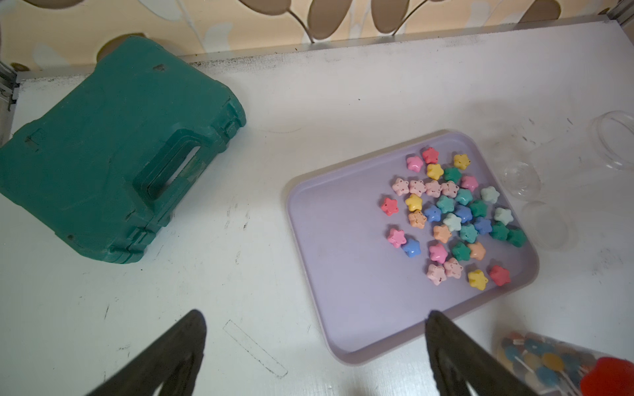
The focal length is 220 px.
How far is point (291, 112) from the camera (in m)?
0.353
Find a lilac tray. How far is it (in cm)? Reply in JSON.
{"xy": [375, 294], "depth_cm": 28.4}
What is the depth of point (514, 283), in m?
0.296
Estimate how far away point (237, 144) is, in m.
0.332
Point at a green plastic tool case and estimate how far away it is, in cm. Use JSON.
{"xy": [89, 162], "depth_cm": 25.4}
